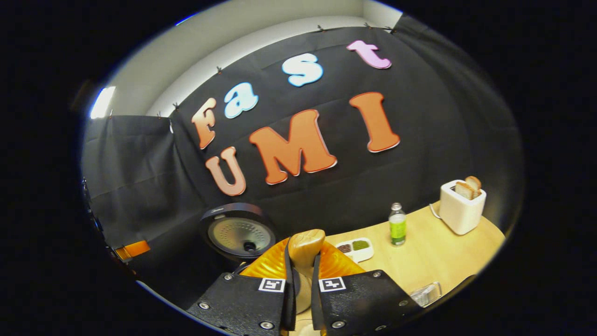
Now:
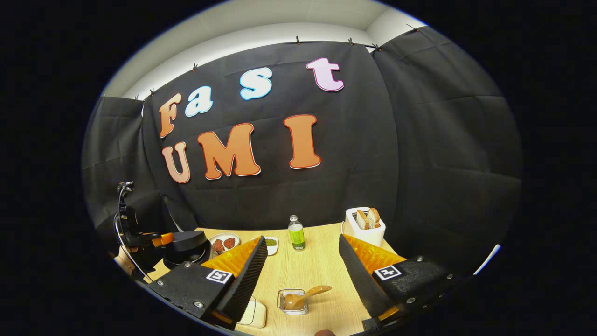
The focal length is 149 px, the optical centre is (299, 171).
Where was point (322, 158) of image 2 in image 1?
[400, 136]
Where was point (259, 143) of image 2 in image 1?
[328, 130]
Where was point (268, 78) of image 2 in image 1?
[315, 62]
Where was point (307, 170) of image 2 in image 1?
[387, 152]
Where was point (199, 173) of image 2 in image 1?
[258, 180]
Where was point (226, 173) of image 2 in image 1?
[293, 173]
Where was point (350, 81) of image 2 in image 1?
[393, 59]
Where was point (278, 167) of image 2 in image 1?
[354, 154]
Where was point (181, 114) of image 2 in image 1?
[221, 117]
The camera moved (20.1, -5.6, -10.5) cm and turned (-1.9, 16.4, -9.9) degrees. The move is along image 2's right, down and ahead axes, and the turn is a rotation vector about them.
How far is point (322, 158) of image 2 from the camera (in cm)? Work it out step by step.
Same point in image 1: (400, 136)
Lens distortion: too large to triangulate
Depth by eye ≈ 79.3 cm
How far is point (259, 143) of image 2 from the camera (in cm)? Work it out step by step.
Same point in image 1: (328, 130)
Lens distortion: too large to triangulate
Depth by eye ≈ 76.9 cm
